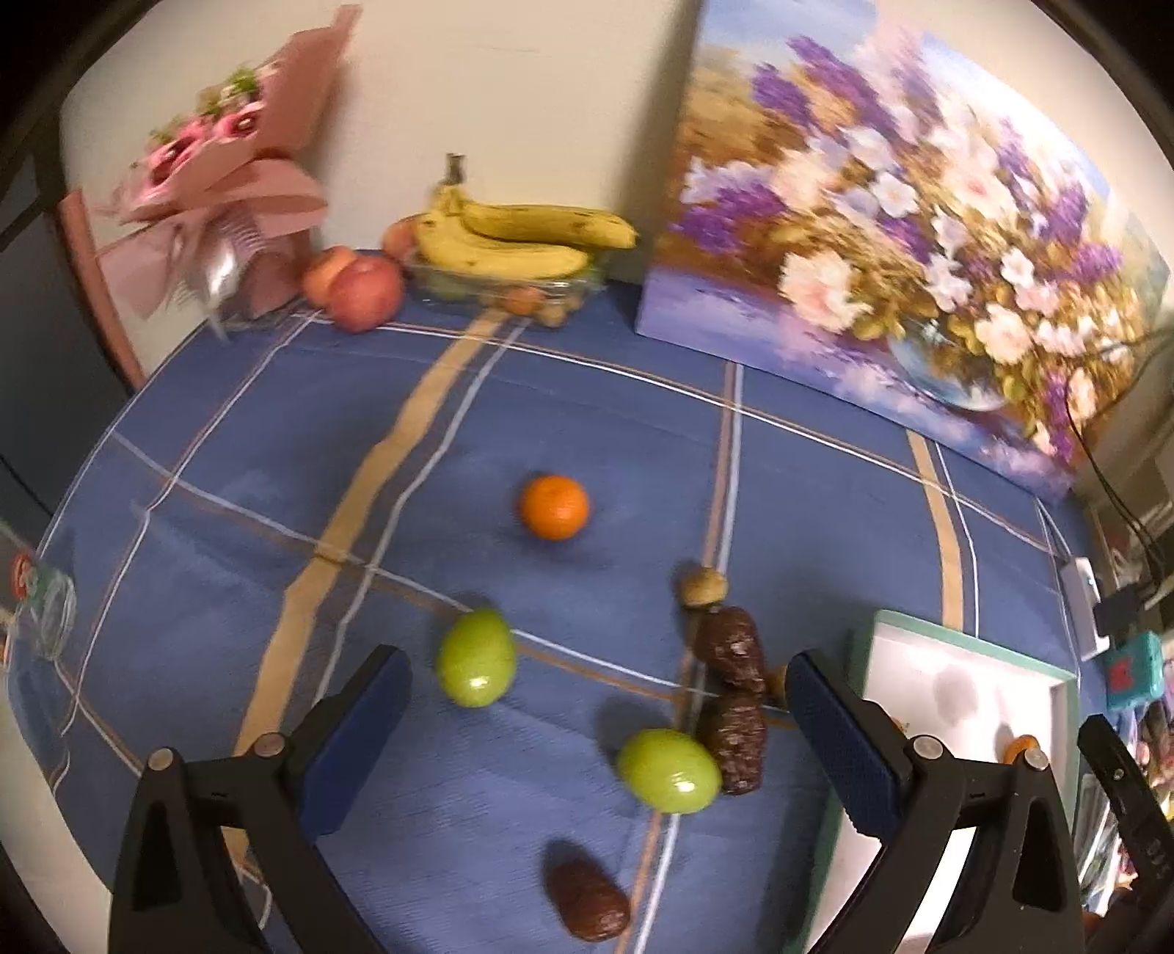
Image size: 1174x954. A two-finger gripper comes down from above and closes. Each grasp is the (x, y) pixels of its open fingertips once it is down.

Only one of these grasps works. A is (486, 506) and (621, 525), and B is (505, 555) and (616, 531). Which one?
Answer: A

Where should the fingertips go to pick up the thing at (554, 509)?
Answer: [[504, 514], [602, 519]]

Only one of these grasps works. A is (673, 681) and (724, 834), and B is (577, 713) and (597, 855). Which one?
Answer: A

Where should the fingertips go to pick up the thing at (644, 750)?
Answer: [[678, 696], [707, 825]]

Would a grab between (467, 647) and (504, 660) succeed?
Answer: No

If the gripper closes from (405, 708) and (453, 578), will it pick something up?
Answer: No

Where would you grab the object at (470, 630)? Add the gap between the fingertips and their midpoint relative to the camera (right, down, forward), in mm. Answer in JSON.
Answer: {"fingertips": [[431, 642], [535, 682]], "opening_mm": 59, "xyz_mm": [-57, 75, 217]}

